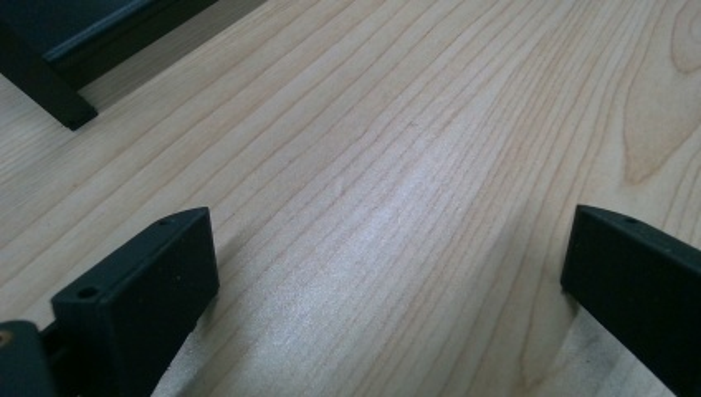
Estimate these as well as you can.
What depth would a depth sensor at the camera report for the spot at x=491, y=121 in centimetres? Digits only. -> 11.5
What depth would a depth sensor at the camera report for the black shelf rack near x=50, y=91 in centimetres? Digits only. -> 10.7
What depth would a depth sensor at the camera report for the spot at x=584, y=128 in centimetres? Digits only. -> 11.3
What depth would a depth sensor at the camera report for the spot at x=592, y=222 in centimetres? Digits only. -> 7.5
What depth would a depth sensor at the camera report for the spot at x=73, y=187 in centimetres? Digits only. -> 10.8
